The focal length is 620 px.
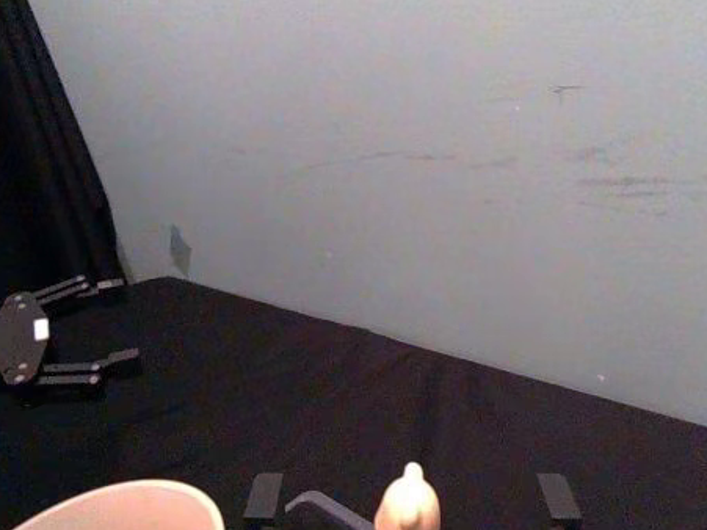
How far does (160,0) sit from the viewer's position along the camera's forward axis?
2.250ft

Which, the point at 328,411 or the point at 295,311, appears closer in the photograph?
the point at 328,411

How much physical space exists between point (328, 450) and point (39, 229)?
2.524ft

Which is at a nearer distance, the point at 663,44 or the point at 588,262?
the point at 663,44

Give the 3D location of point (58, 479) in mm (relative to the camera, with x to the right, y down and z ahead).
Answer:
(-227, 166, 475)

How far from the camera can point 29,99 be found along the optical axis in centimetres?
94.9

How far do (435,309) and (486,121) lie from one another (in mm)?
180

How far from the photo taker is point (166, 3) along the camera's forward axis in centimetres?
68.1

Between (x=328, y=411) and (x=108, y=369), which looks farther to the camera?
(x=328, y=411)

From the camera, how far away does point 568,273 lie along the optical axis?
0.43 metres

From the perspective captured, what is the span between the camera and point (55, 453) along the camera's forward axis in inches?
20.16

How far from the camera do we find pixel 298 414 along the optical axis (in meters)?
0.50

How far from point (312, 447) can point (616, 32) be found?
0.34 m

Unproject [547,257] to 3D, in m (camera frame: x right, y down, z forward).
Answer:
(0.140, -0.005, 0.439)

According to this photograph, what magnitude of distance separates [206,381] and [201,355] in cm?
6.3

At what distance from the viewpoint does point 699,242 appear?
35.7cm

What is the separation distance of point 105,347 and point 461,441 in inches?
18.49

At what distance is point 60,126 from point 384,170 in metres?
0.66

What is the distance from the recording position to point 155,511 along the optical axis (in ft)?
1.06

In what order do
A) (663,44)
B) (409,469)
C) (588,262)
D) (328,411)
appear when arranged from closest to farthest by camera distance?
(409,469)
(663,44)
(588,262)
(328,411)

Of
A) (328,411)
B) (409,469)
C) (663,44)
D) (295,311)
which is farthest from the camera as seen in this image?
(295,311)

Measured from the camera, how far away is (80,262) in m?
1.02

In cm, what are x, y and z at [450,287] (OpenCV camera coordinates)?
(8.3, 2.0, 52.3)
